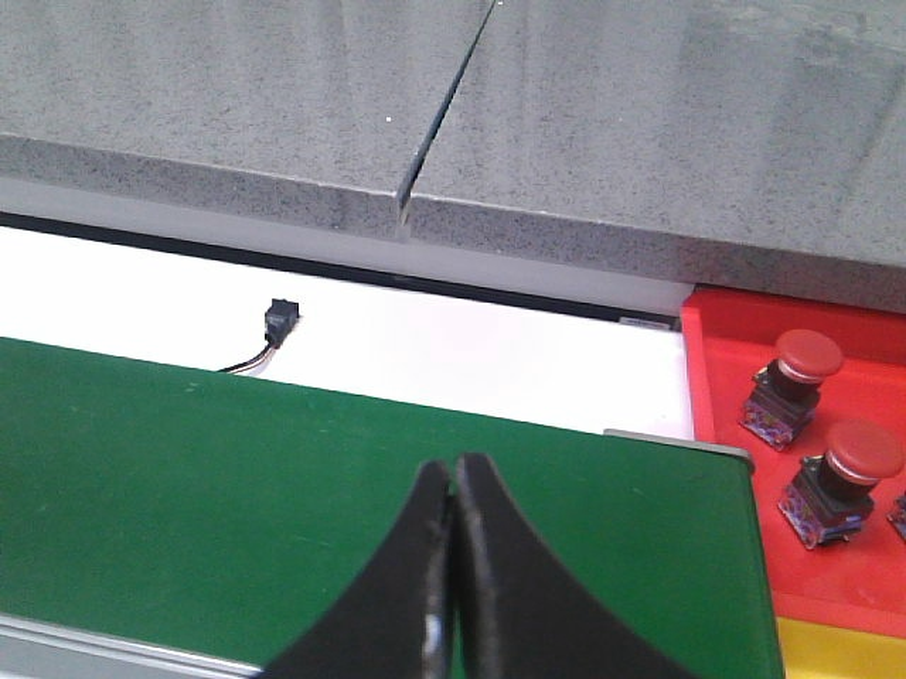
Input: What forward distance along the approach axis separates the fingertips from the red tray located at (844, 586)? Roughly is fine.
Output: 22 centimetres
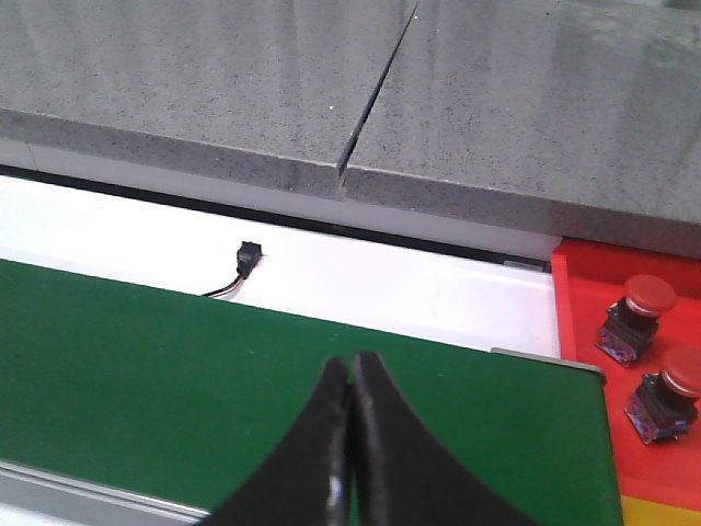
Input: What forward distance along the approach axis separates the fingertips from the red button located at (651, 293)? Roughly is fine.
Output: 29 centimetres
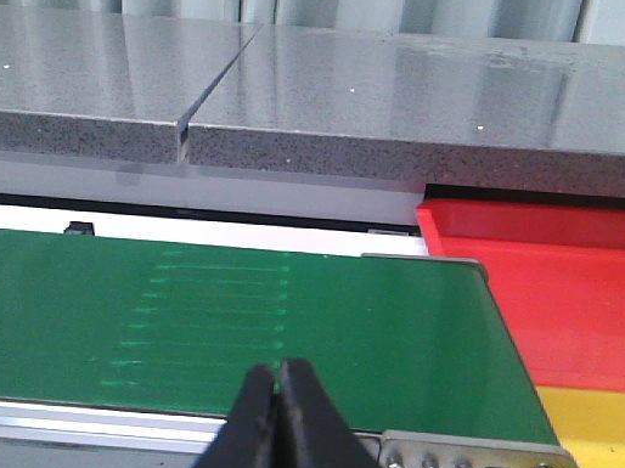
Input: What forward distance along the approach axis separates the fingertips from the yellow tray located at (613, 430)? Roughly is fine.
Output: 18 centimetres
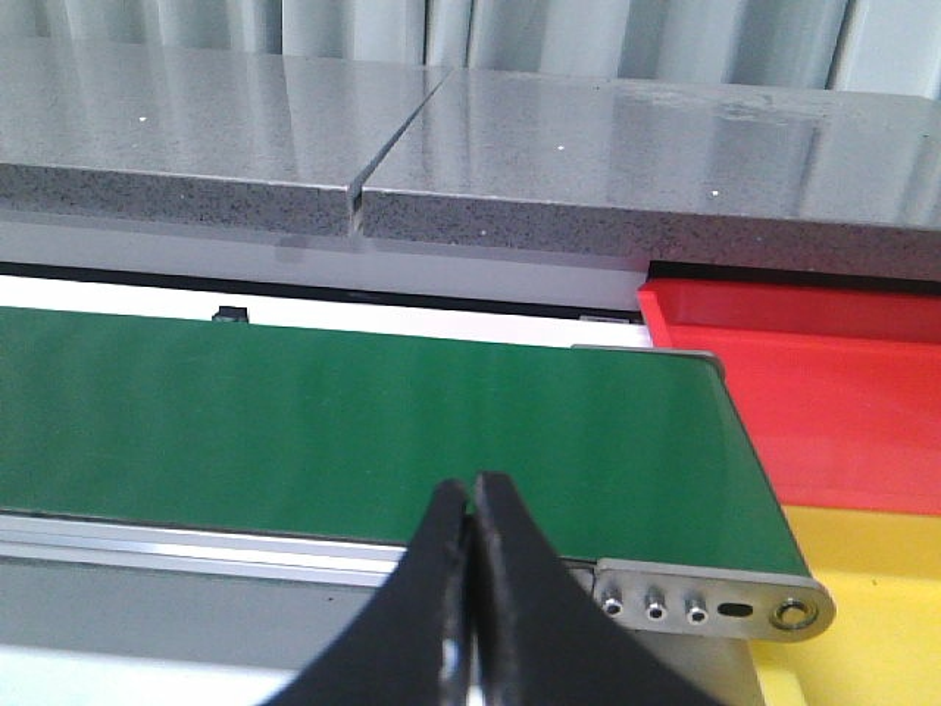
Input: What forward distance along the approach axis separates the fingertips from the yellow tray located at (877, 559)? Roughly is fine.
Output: 19 centimetres
